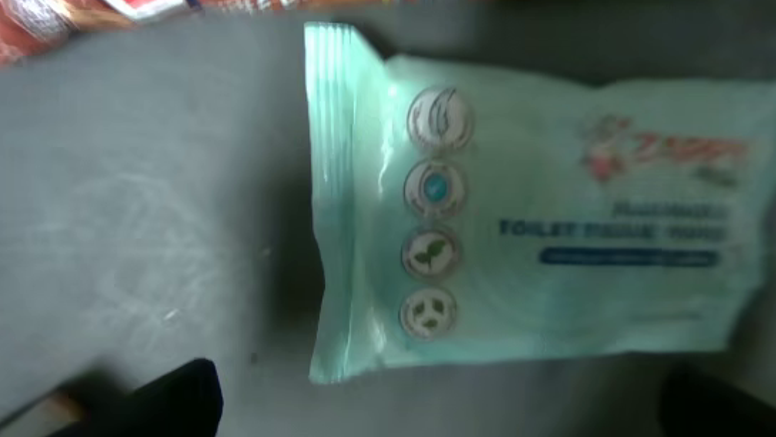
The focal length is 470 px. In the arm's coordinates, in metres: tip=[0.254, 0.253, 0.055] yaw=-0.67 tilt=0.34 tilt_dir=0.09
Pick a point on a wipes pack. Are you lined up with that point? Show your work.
Wipes pack: pixel (539, 204)
Spot straight below the gripper: (413, 343)
Offset right in the image ≈ 0.030 m
Offset up in the image ≈ 0.034 m
Image right, in the arm's axes = (cos(yaw), sin(yaw)) = (cos(-0.67), sin(-0.67)) = (0.784, -0.621)
Image up, in the arm's axes = (-sin(yaw), cos(yaw)) = (0.621, 0.784)
Move = offset right × image right + offset up × image up = 0.030 × (0.784, -0.621) + 0.034 × (0.621, 0.784) = (0.045, 0.008) m
Target = tip + move = (0.254, 0.253) + (0.045, 0.008) = (0.299, 0.261) m
Distance to move = √(0.045² + 0.008²) = 0.046 m
Lined up (within 0.02 m)? 0.046 ≥ 0.02, so no
